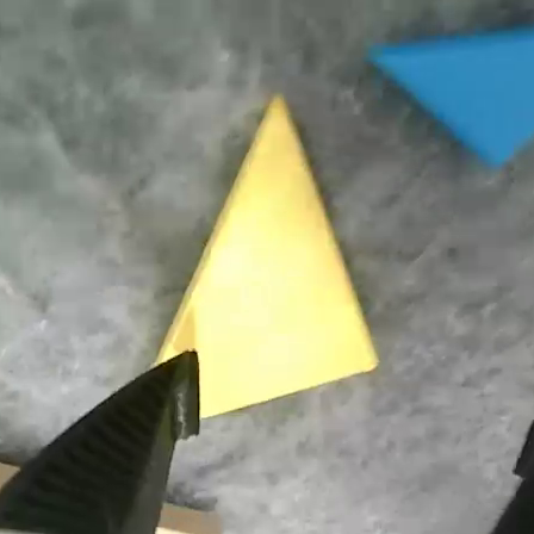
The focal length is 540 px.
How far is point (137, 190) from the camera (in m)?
0.113
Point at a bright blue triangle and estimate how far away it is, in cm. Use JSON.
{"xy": [492, 84], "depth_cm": 9.7}
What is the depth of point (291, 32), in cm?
9.7
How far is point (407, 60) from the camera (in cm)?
9.4
